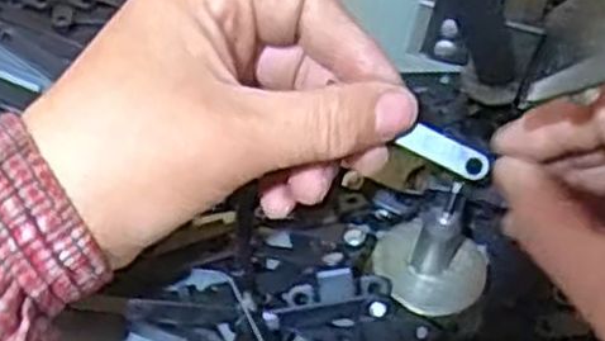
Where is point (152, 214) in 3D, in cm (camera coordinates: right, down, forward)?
(-4.2, 1.2, 25.1)

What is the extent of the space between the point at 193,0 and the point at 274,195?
6.5 cm

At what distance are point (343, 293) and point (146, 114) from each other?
0.104m

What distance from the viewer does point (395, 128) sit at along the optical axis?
0.272 metres

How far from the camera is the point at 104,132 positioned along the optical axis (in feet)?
0.800

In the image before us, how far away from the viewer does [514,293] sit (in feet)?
1.091

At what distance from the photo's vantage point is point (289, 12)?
279 mm

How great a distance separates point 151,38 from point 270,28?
40 mm

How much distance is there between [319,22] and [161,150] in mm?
66

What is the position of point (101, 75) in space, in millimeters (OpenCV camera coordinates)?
(-55, -26, 250)

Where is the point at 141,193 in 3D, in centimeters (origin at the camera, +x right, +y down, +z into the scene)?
(-4.4, 0.6, 24.7)

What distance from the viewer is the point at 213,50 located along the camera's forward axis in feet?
0.856

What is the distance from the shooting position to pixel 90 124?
0.802 ft

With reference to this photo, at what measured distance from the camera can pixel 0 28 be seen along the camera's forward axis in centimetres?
38.1

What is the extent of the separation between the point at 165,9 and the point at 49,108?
4.3cm

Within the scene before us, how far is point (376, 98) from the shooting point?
267mm

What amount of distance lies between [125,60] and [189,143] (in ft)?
0.097

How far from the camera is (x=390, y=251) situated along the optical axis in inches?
13.05
